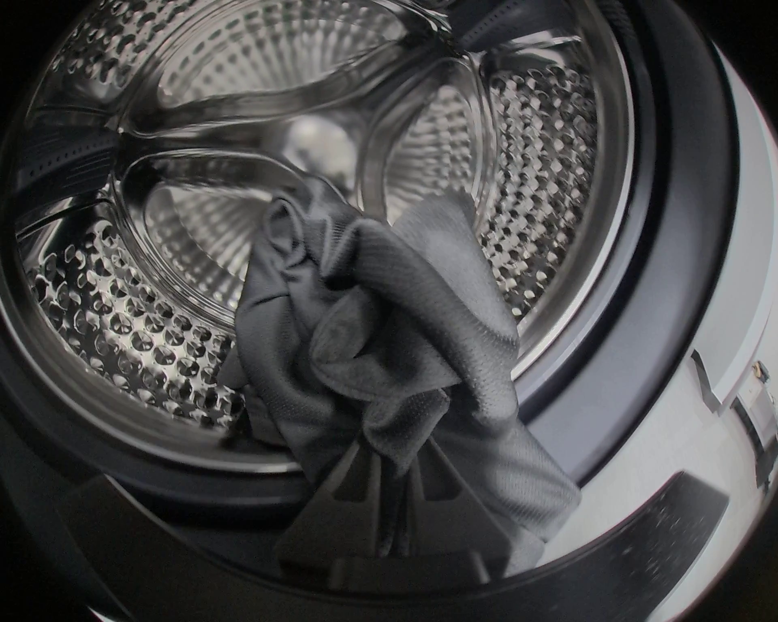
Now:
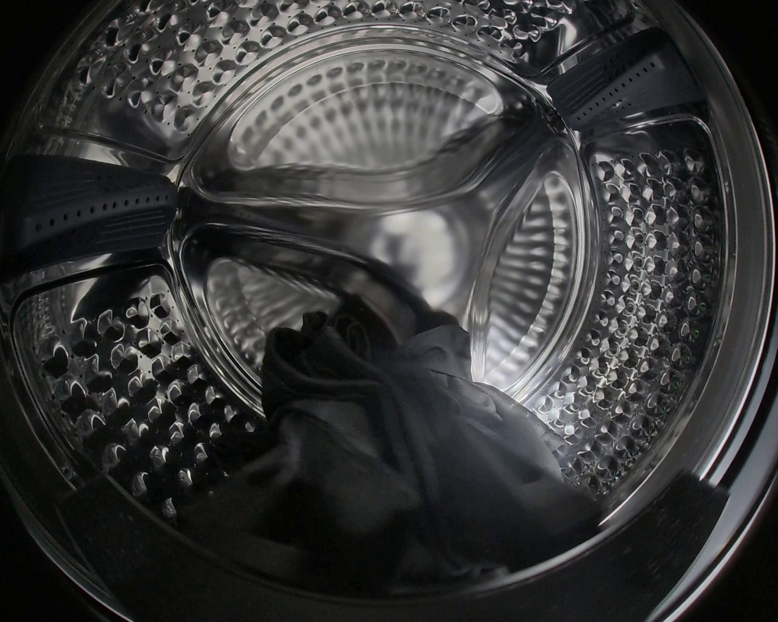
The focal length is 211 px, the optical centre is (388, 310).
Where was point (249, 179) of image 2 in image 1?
[176, 114]
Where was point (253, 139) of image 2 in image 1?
[178, 81]
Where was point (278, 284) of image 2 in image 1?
[206, 198]
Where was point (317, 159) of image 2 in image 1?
[235, 88]
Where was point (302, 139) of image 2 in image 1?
[220, 74]
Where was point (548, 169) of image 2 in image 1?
[443, 82]
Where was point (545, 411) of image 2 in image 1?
hidden
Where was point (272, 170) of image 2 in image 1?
[195, 103]
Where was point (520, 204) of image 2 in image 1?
[412, 106]
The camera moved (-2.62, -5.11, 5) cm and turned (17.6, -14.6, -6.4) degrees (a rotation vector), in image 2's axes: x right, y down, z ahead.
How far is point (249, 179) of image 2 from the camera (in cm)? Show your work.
Same point in image 1: (176, 114)
Lens distortion: too large to triangulate
Estimated depth ≈ 14.4 cm
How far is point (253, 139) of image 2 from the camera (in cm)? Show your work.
Same point in image 1: (178, 81)
Lens distortion: too large to triangulate
Estimated depth ≈ 13.2 cm
